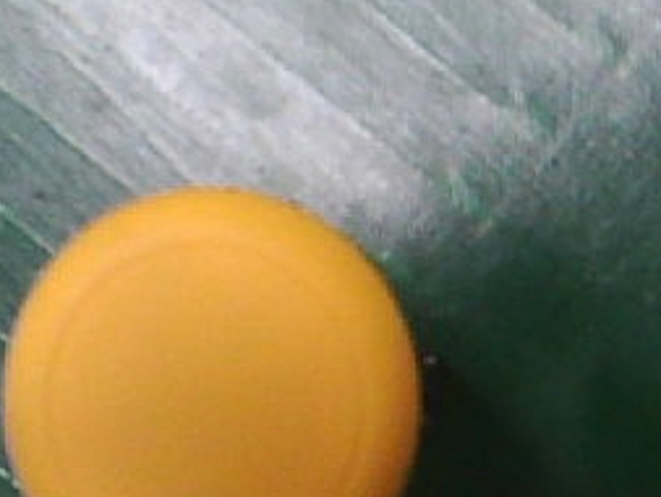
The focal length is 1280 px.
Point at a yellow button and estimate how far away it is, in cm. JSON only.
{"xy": [215, 393], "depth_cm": 11.4}
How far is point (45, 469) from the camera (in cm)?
11.6
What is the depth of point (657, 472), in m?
0.18
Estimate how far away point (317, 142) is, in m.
0.19
